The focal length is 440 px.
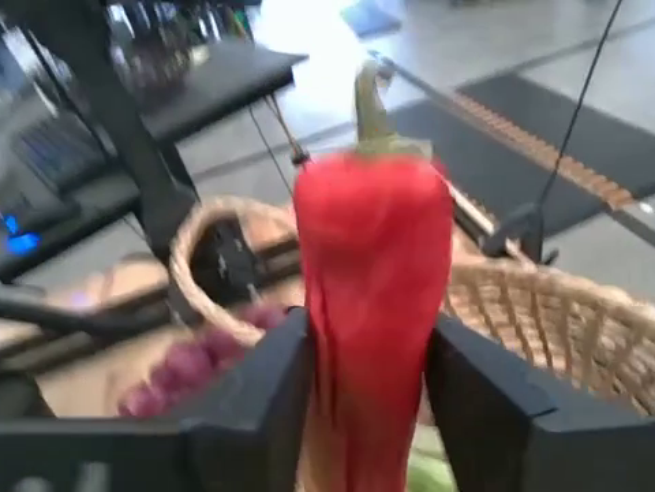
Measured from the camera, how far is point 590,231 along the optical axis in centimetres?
165.3

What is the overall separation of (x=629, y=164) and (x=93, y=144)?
2.045 metres

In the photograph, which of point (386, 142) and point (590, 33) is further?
point (590, 33)

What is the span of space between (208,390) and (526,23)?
3.998 m

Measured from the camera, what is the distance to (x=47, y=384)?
23.19 inches

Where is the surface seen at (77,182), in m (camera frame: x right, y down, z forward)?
(-0.488, -0.124, 0.854)

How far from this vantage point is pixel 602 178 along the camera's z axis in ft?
6.101

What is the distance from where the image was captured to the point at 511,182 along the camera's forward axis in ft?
6.452

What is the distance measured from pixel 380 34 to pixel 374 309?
4106 mm

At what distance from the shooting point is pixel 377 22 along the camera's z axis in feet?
12.840

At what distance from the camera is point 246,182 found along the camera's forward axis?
8.403 ft

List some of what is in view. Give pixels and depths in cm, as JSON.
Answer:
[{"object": "red pepper", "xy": [370, 260], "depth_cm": 7.7}]

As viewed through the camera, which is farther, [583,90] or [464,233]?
[583,90]

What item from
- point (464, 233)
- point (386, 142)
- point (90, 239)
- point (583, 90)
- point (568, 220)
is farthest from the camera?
point (583, 90)

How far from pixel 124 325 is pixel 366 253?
60.6 cm

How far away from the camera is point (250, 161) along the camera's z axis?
2734 millimetres

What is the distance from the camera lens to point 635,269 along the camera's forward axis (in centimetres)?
148.3

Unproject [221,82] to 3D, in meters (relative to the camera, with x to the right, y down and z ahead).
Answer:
(-0.217, -0.335, 0.905)
